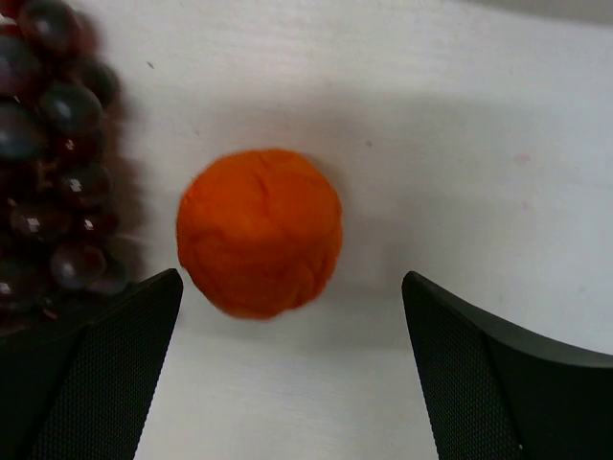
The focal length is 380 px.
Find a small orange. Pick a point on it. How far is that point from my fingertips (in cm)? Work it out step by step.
Where the fingertips would meet: at (290, 277), depth ≈ 14.9 cm
Small orange: at (261, 227), depth ≈ 11.8 cm
Ahead = object depth - fingertip depth = 11.8 - 14.9 = -3.1 cm
Right of the fingertips ≈ -0.8 cm
Down from the fingertips ≈ -1.9 cm
Distance = √(ahead² + right² + down²) = √((-3.1)² + (-0.8)² + (-1.9)²) = 3.7 cm
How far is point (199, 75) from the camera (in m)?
0.152
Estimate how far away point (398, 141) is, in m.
0.156
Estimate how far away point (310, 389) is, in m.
0.230
